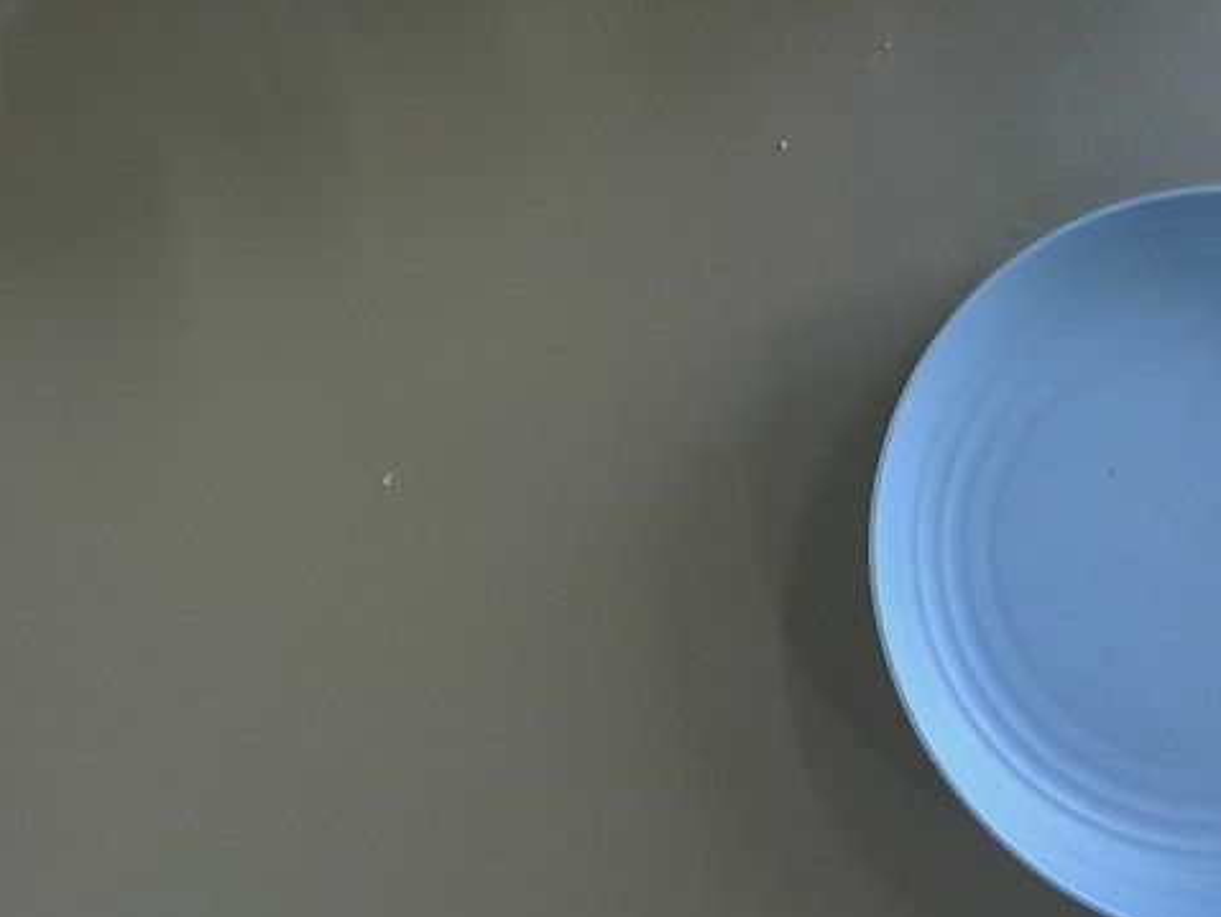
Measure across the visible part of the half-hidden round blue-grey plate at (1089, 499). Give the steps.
Real size: about 20.3 cm
Edge pixels: (1086, 218), (1086, 902)
Size in pixels = 902 - 218 = 684 px
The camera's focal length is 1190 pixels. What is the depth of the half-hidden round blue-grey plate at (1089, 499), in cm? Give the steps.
Distance from the camera = focal length * real size / size in pixels = 1190 * 20.3 / 684 = 35.3 cm
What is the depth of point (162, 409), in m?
0.395
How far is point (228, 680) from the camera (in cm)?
38.5
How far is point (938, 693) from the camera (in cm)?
36.1
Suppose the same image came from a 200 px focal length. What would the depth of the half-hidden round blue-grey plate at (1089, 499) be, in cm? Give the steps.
Distance from the camera = focal length * real size / size in pixels = 200 * 20.3 / 684 = 5.9 cm
